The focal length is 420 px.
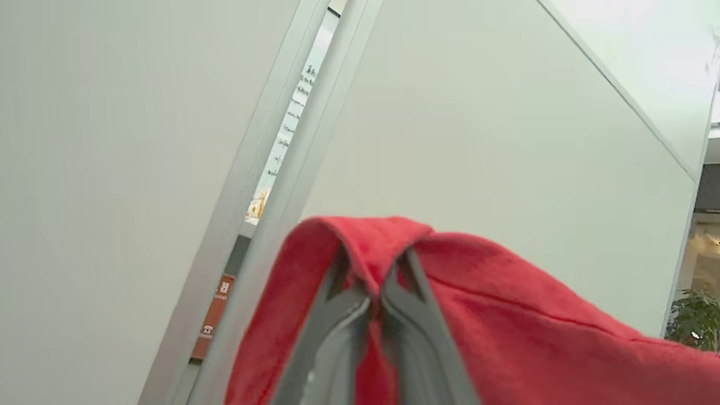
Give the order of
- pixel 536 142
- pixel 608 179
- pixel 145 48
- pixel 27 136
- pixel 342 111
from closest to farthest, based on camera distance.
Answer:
1. pixel 27 136
2. pixel 145 48
3. pixel 342 111
4. pixel 536 142
5. pixel 608 179

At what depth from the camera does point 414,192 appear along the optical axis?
0.540m

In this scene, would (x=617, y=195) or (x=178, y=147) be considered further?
(x=617, y=195)

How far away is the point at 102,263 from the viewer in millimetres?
359

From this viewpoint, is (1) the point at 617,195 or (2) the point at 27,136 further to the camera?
(1) the point at 617,195

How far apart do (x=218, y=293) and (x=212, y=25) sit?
0.862 ft

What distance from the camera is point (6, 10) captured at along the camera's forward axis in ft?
1.072

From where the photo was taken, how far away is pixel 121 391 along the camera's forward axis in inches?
14.37

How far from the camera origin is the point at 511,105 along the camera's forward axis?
618mm

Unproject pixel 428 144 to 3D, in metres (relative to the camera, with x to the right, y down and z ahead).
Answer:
(0.088, -0.075, 0.546)

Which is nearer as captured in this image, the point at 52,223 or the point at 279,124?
the point at 52,223

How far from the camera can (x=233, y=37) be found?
423mm

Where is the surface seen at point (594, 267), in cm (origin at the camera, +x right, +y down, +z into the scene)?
(43.4, 12.0, 77.2)

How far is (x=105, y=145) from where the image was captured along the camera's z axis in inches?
14.28

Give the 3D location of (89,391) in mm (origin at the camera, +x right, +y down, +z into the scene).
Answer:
(-236, 165, 352)

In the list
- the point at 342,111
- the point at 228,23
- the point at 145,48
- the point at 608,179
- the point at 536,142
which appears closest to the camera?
the point at 145,48

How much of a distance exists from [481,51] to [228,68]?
344mm

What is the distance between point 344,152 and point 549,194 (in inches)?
15.02

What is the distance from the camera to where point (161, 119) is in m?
0.388

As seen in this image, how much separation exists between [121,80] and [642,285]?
0.994 m

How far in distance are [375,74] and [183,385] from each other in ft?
1.285

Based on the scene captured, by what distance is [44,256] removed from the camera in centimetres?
33.7

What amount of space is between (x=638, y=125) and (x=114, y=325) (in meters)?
0.931
